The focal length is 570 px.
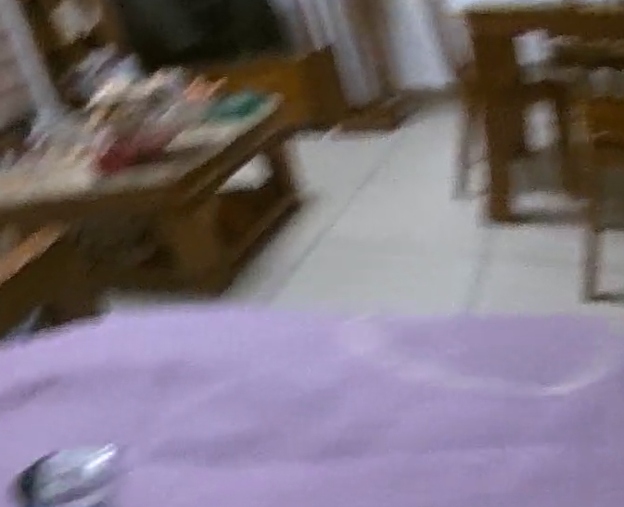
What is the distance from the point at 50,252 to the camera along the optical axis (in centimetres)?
104.0

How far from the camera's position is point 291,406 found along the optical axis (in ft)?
0.785

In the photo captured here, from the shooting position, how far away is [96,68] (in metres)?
3.851

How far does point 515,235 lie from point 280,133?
3.331 feet

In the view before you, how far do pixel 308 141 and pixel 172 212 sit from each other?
148.0 cm

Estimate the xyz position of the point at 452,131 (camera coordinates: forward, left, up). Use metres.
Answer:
(2.789, -0.708, 0.618)

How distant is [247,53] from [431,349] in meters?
3.393

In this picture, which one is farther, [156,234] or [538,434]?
[156,234]

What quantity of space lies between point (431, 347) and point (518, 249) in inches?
62.68

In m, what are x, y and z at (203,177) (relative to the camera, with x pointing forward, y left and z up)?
(1.785, 0.329, 0.241)

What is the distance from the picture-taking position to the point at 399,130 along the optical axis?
2.967 meters

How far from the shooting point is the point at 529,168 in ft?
7.396

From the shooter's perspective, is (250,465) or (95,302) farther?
(95,302)

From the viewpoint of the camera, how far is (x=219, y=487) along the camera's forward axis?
0.208 metres

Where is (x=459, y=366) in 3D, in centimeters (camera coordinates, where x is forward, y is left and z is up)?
(24.3, -6.5, -4.6)

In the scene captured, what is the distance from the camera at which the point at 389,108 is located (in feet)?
10.574

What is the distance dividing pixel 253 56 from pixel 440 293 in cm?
223.1

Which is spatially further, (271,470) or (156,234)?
(156,234)

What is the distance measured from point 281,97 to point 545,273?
2.096m

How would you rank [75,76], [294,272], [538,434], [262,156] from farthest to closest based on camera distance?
[75,76] > [262,156] > [294,272] > [538,434]

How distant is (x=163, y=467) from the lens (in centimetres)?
22.1

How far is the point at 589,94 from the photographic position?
136.8 cm

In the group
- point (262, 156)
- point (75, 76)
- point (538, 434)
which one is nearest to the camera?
point (538, 434)
